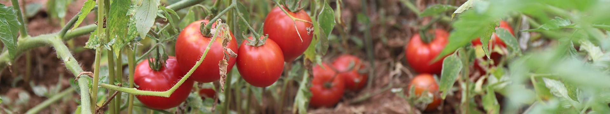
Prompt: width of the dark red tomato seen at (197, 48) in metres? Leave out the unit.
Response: 0.067

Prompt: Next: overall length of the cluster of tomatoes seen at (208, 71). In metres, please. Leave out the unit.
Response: 0.205

